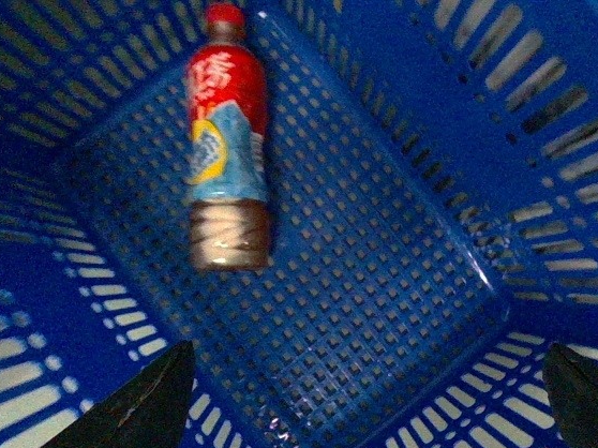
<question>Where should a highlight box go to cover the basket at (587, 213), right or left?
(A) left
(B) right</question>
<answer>(B)</answer>
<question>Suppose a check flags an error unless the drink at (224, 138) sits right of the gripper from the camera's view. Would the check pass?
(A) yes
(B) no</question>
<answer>(B)</answer>
